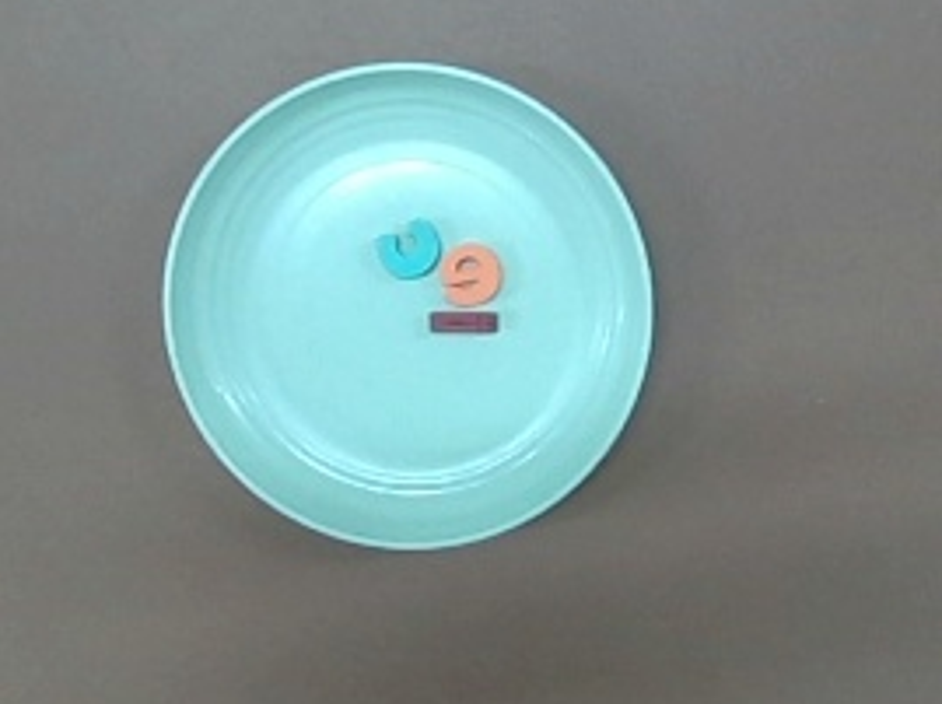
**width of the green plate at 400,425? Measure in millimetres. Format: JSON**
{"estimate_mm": 196}

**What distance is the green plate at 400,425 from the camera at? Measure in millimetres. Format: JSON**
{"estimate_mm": 571}

